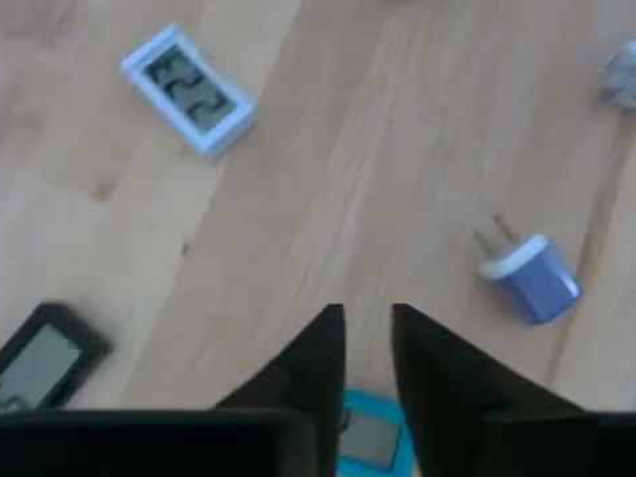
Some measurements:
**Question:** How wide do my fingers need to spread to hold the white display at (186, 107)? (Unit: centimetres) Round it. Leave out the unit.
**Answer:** 3

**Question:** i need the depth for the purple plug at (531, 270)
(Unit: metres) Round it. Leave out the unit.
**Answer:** 0.19

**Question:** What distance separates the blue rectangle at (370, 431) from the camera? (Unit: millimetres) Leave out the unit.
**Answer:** 189

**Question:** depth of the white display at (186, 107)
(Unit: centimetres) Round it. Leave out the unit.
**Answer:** 21

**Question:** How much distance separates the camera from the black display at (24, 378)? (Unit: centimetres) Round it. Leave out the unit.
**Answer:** 18

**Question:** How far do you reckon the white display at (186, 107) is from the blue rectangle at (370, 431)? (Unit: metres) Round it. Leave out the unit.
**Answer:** 0.17

